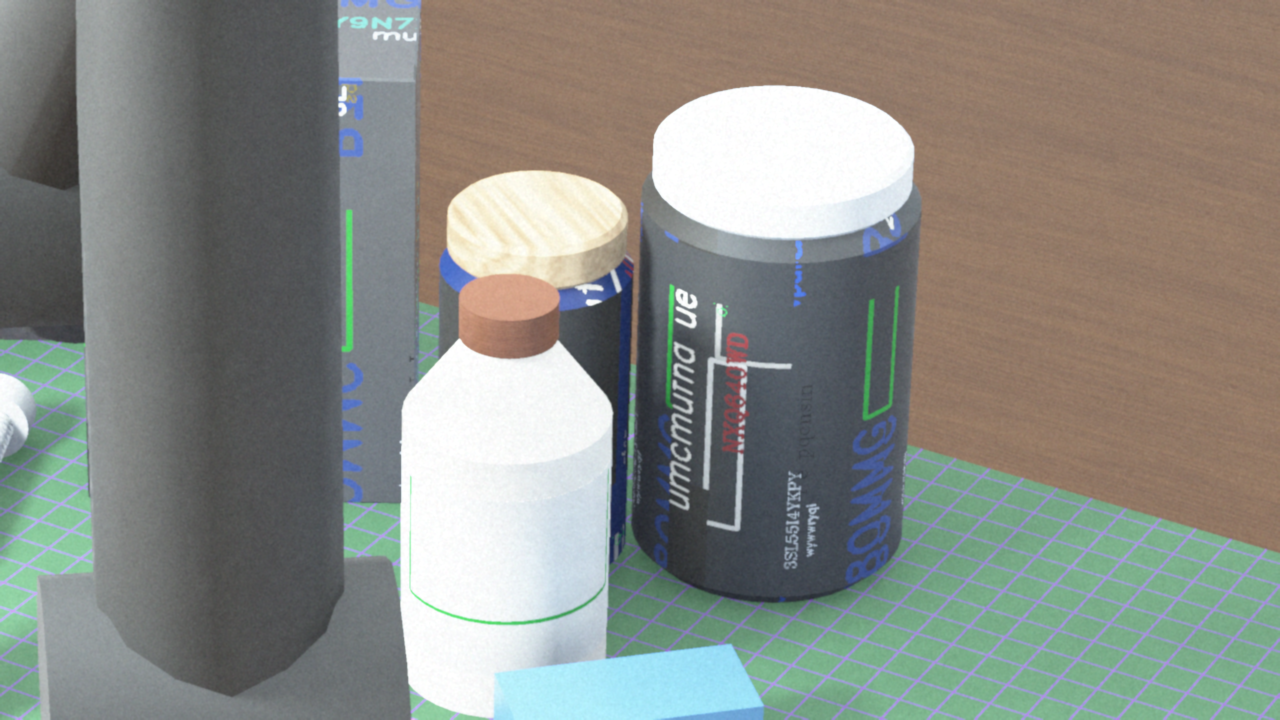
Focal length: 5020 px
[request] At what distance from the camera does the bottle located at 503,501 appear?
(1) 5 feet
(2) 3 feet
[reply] 1
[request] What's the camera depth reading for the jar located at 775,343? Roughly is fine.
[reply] 5 feet
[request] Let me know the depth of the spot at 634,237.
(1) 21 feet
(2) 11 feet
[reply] 2
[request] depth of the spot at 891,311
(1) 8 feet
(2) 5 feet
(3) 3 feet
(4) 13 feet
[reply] 2
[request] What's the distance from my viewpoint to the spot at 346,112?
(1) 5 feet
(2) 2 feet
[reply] 1
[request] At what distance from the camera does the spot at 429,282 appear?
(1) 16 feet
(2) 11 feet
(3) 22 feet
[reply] 2
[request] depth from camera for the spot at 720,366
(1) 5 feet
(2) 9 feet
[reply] 1
